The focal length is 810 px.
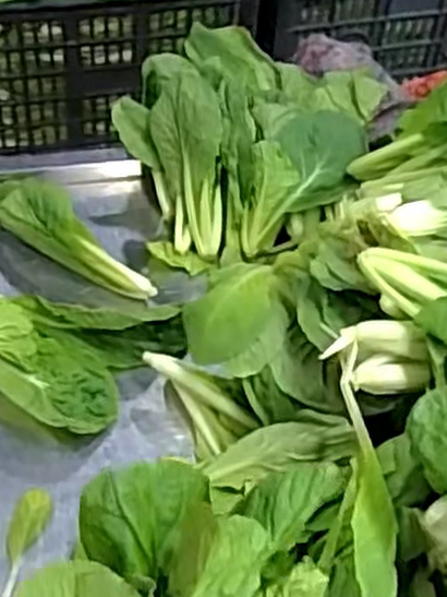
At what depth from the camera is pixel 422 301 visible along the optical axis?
16.72 inches

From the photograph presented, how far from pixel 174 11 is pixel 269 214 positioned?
2.241ft

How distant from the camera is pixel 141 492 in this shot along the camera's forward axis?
32.0 cm

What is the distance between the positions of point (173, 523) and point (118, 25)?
998 millimetres

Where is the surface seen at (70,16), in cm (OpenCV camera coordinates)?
(-22.5, -41.4, 115.7)

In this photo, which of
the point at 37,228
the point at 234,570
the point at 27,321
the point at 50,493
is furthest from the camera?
the point at 37,228

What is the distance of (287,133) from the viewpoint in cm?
62.3

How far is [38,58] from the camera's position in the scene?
1.207m

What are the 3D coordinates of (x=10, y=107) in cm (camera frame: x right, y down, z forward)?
(-33.8, -30.2, 125.1)

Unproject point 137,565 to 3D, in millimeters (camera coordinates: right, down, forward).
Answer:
(-33, 100, 316)

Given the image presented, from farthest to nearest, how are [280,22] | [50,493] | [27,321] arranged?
[280,22] → [27,321] → [50,493]

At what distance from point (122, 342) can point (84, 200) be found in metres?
0.166

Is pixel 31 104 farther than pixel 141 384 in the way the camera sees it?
Yes

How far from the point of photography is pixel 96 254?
1.973ft

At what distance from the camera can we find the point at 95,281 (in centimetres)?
61.2

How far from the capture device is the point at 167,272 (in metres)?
0.630

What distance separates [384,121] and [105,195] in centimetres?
24.6

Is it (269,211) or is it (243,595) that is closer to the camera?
(243,595)

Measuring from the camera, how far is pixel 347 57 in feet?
2.289

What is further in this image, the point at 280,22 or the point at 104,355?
the point at 280,22

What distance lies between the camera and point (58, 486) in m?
0.503

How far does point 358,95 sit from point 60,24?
667mm

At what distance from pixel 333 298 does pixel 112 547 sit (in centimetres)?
22.0
